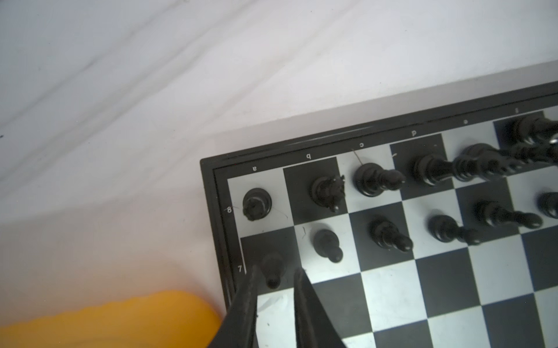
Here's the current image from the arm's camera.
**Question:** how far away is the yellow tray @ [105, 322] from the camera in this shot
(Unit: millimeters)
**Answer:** roughly 137 mm

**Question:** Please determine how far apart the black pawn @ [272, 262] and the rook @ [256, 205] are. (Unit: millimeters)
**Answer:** roughly 39 mm

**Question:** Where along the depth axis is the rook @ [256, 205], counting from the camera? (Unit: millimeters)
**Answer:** roughly 104 mm

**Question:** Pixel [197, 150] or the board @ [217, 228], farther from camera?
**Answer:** pixel [197, 150]

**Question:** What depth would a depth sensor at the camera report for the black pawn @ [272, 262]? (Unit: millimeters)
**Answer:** roughly 119 mm

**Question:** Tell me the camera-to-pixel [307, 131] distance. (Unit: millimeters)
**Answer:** roughly 148 mm

